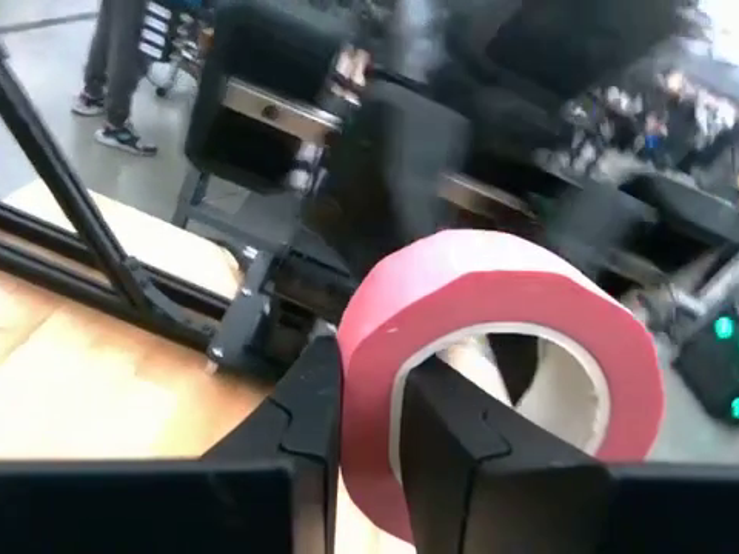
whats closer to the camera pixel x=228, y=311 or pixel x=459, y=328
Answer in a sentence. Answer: The nearer to the camera, of pixel x=228, y=311 and pixel x=459, y=328, is pixel x=459, y=328.
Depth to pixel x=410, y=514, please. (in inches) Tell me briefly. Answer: The picture puts pixel x=410, y=514 at a depth of 3.5 in.
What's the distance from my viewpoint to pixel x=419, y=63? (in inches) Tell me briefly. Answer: Pixel x=419, y=63 is at a depth of 5.9 in.
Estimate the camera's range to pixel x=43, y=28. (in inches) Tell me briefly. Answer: Pixel x=43, y=28 lies at roughly 98.2 in from the camera.
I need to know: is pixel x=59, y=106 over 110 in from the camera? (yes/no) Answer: no
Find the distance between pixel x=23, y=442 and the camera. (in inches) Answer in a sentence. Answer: Seen from the camera, pixel x=23, y=442 lies at a depth of 13.3 in.
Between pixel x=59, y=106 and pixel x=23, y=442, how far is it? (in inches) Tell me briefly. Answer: From pixel x=23, y=442 to pixel x=59, y=106 it is 83.3 in.
